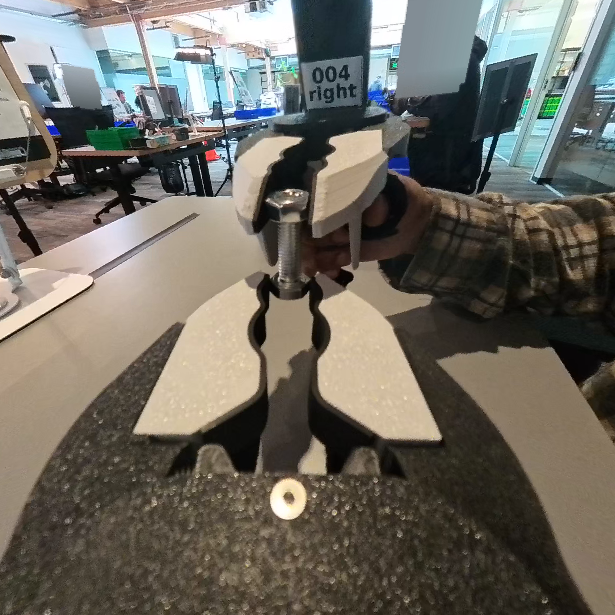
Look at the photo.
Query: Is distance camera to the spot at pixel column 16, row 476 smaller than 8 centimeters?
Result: Nope.
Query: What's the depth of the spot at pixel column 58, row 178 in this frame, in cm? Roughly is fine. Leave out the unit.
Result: 407
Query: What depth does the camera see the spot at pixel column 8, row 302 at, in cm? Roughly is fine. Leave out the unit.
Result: 36
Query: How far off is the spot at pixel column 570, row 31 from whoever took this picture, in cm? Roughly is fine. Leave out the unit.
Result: 353
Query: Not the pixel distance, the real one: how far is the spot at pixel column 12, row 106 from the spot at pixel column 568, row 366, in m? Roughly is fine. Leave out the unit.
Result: 0.76
